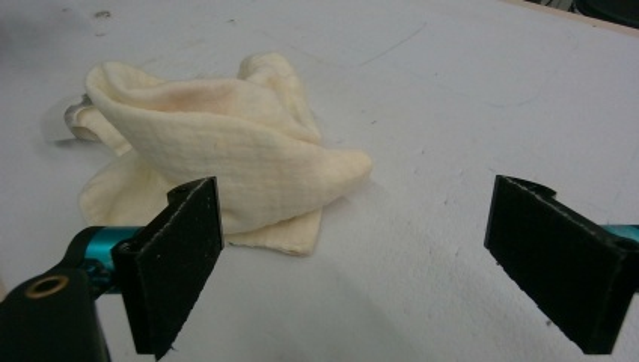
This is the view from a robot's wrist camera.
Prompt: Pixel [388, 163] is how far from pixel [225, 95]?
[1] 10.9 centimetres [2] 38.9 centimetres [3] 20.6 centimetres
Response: 1

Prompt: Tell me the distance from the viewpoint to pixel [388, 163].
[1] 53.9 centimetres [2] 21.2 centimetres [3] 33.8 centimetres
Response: 2

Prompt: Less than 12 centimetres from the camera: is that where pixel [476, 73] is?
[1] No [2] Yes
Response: 1

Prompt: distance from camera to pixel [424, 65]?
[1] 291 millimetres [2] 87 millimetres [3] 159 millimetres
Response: 1

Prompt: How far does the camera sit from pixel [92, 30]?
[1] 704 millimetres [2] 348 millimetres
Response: 2

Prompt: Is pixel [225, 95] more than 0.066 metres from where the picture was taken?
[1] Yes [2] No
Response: 1

